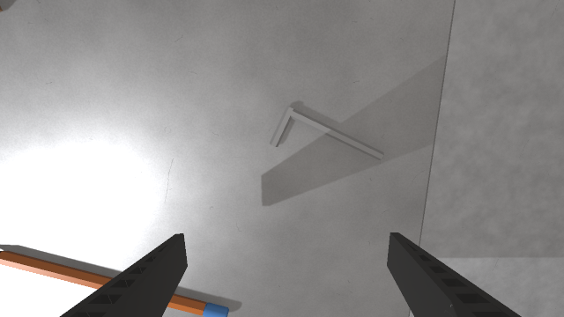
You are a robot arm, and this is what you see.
The depth of the pencil at x=99, y=281 is six inches.
The depth of the surface at x=217, y=272 is six inches.
The depth of the hex key at x=322, y=129 is five inches.
The depth of the surface at x=118, y=25 is five inches.
The depth of the surface at x=132, y=192 is six inches.
